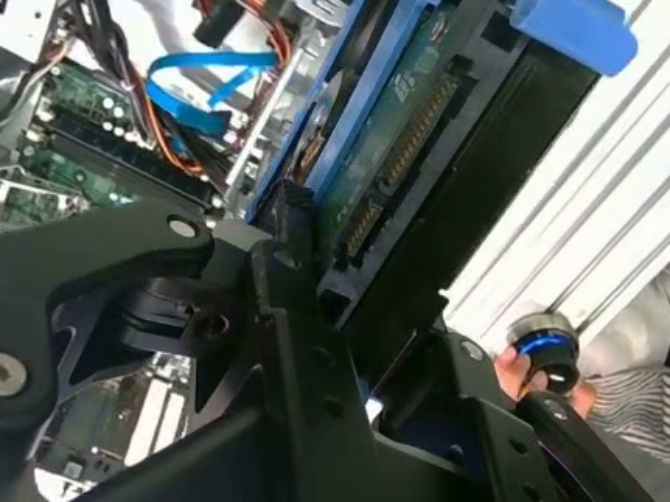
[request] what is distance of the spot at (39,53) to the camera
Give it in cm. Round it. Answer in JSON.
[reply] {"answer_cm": 31}
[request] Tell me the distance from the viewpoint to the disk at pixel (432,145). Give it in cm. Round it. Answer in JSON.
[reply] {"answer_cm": 11}
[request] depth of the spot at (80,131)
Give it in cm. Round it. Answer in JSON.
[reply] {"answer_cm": 45}
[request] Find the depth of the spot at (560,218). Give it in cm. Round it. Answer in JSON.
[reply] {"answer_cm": 54}
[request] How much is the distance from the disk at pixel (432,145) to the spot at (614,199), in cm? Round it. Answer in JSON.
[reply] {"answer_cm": 48}
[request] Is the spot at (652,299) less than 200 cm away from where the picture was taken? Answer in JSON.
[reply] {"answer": true}
